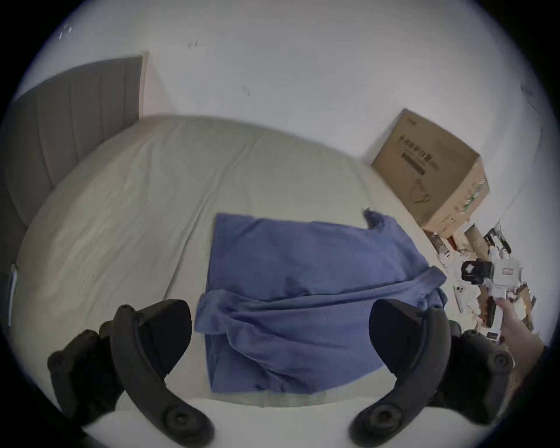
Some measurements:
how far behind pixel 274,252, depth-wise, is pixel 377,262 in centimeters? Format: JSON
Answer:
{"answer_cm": 5.5}
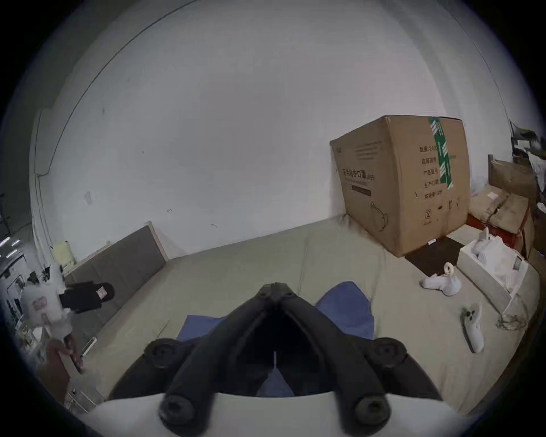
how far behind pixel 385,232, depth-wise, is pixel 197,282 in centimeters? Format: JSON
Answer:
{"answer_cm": 18.1}
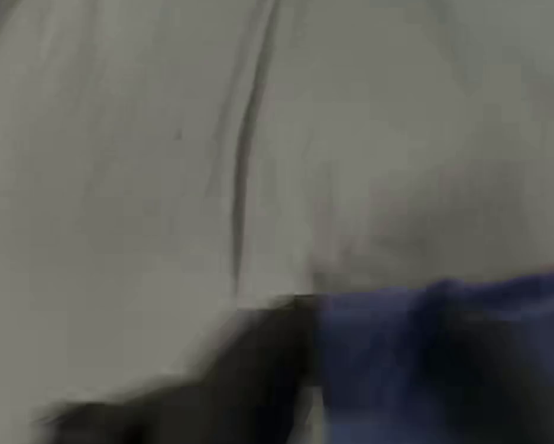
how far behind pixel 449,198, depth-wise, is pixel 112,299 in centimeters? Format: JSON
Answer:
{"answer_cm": 2.7}
